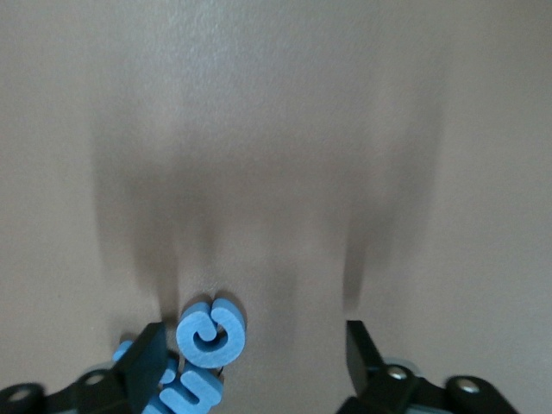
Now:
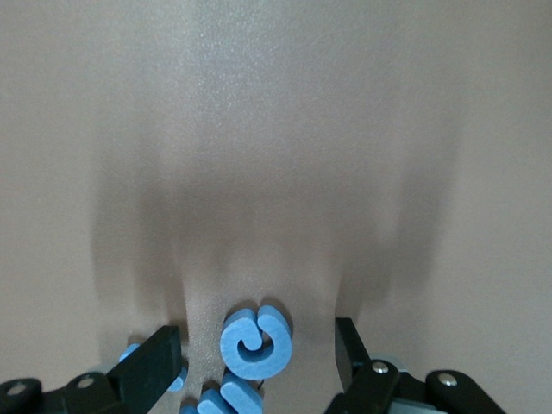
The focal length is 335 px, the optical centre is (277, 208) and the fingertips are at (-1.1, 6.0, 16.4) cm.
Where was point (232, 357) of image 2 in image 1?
[189, 348]
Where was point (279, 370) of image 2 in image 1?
[234, 358]
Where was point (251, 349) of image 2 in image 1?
[206, 340]
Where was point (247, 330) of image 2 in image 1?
[202, 323]
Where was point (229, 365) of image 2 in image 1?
[187, 355]
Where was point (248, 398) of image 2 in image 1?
[208, 385]
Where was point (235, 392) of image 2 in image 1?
[195, 379]
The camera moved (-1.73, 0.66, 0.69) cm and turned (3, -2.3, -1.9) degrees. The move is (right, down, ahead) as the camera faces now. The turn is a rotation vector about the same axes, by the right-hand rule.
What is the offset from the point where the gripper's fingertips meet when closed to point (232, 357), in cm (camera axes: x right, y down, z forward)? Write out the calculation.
In image 1: (189, 348)
Lens distortion: small
Without the rotation = (189, 348) rotated by (-3, 2.3, 1.9) degrees = (196, 365)
Disparity in x = 196 - 232 = -36 px
Pixels from centre = 196 - 277 = -81 px
Depth = (focal length * move right - pixels from centre * move ahead) / disparity = (335 * (-1.73) - (-81) * 0.69) / (-36) = (-579.55 - (-55.89)) / (-36) = -523.66 / (-36) = 14.5 cm
Right of the camera = (x - centre x) * depth / focal length = (232 - 277) * 14.5 / 335 = -1.9 cm
Down from the camera = (y - centre y) * depth / focal length = (357 - 208) * 14.5 / 335 = 6.4 cm
From the fingertips = (right, down, depth) - fingertips = (-1.9, 6.4, 14.5) - (-1.1, 6.0, 16.4) = (-0.8, 0.4, -1.9) cm
Is that point where the fingertips would close? yes
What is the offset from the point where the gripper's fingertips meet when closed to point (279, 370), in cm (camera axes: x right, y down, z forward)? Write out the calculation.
In image 1: (234, 358)
Lens distortion: small
Without the rotation = (234, 358) rotated by (-3, 2.3, 1.9) degrees = (241, 377)
Disparity in x = 241 - 279 = -38 px
Pixels from centre = 241 - 277 = -36 px
Depth = (focal length * move right - pixels from centre * move ahead) / disparity = (335 * (-1.73) - (-36) * 0.69) / (-38) = (-579.55 - (-24.84)) / (-38) = -554.71 / (-38) = 14.6 cm
Right of the camera = (x - centre x) * depth / focal length = (279 - 277) * 14.6 / 335 = 0.1 cm
Down from the camera = (y - centre y) * depth / focal length = (370 - 208) * 14.6 / 335 = 7.1 cm
From the fingertips = (right, down, depth) - fingertips = (0.1, 7.1, 14.6) - (-1.1, 6.0, 16.4) = (1.2, 1.1, -1.8) cm
Is that point where the fingertips would close? yes
